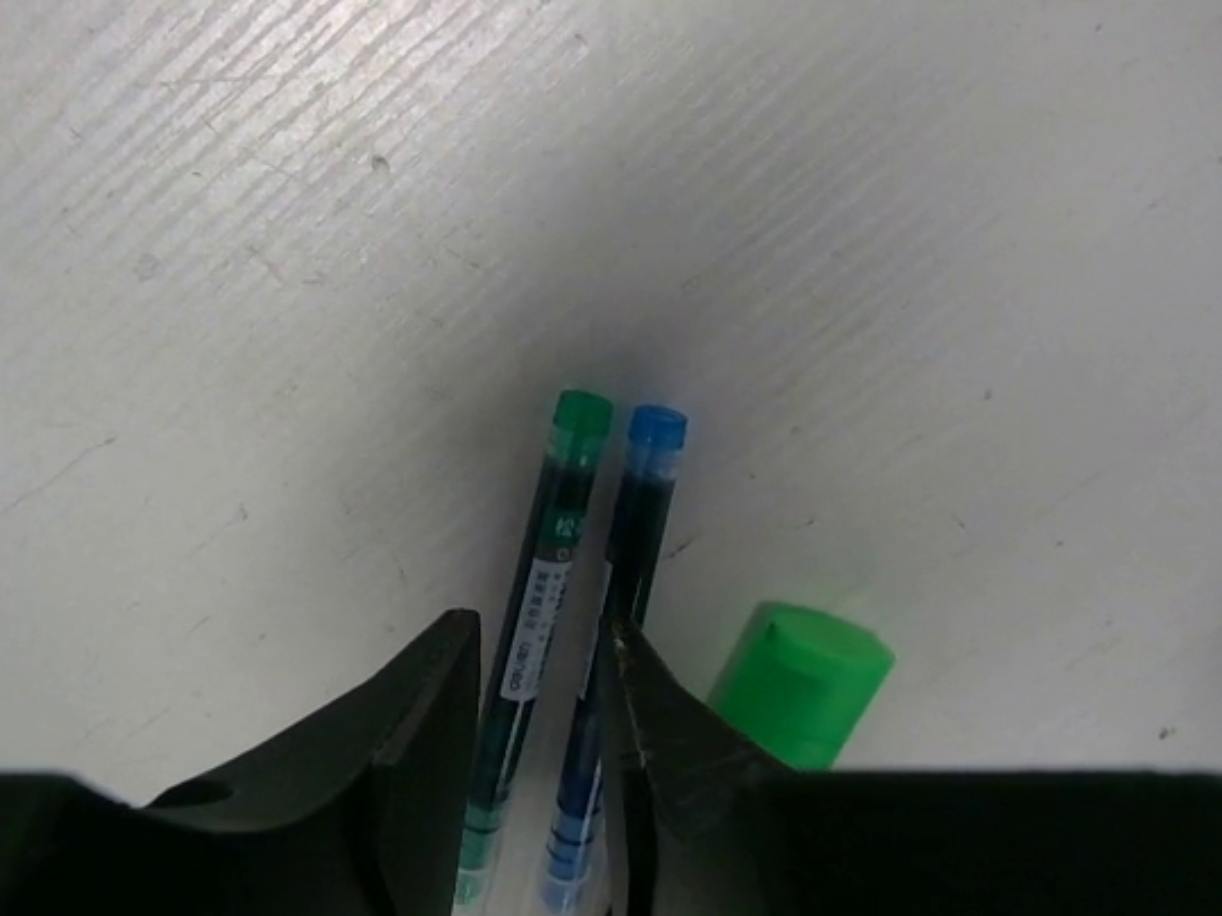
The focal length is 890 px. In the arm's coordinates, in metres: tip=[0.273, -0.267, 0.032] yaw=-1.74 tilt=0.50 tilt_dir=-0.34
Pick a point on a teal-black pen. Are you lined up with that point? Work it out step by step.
Teal-black pen: pixel (545, 588)
Spot straight below the gripper: (532, 601)
Offset right in the image ≈ 0.002 m
Offset up in the image ≈ 0.002 m
Image right, in the arm's axes = (cos(yaw), sin(yaw)) = (cos(-1.74), sin(-1.74)) = (-0.168, -0.986)
Image up, in the arm's axes = (-sin(yaw), cos(yaw)) = (0.986, -0.168)
Move = offset right * image right + offset up * image up = 0.002 * (-0.168, -0.986) + 0.002 * (0.986, -0.168) = (0.002, -0.002) m
New position = tip + move = (0.273, -0.267) + (0.002, -0.002) = (0.275, -0.269) m
Distance to move = sqrt(0.002^2 + (-0.002)^2) = 0.003 m
Lined up (within 0.02 m)? 0.003 < 0.02, so yes
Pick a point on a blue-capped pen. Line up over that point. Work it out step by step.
Blue-capped pen: pixel (629, 574)
Spot straight below the gripper: (532, 601)
Offset right in the image ≈ 0.018 m
Offset up in the image ≈ 0.004 m
Image right, in the arm's axes = (cos(yaw), sin(yaw)) = (cos(-1.74), sin(-1.74)) = (-0.168, -0.986)
Image up, in the arm's axes = (-sin(yaw), cos(yaw)) = (0.986, -0.168)
Move = offset right * image right + offset up * image up = 0.018 * (-0.168, -0.986) + 0.004 * (0.986, -0.168) = (0.001, -0.018) m
New position = tip + move = (0.273, -0.267) + (0.001, -0.018) = (0.274, -0.285) m
Distance to move = sqrt(0.001^2 + (-0.018)^2) = 0.018 m
Already lined up (within 0.02 m)? 0.018 < 0.02, so yes
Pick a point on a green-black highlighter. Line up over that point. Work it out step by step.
Green-black highlighter: pixel (801, 685)
Spot straight below the gripper: (532, 601)
Offset right in the image ≈ 0.048 m
Offset up in the image ≈ -0.016 m
Image right, in the arm's axes = (cos(yaw), sin(yaw)) = (cos(-1.74), sin(-1.74)) = (-0.168, -0.986)
Image up, in the arm's axes = (-sin(yaw), cos(yaw)) = (0.986, -0.168)
Move = offset right * image right + offset up * image up = 0.048 * (-0.168, -0.986) + (-0.016) * (0.986, -0.168) = (-0.024, -0.045) m
New position = tip + move = (0.273, -0.267) + (-0.024, -0.045) = (0.249, -0.312) m
Distance to move = sqrt((-0.024)^2 + (-0.045)^2) = 0.051 m
Already lined up (within 0.02 m)? 0.051 >= 0.02, so no
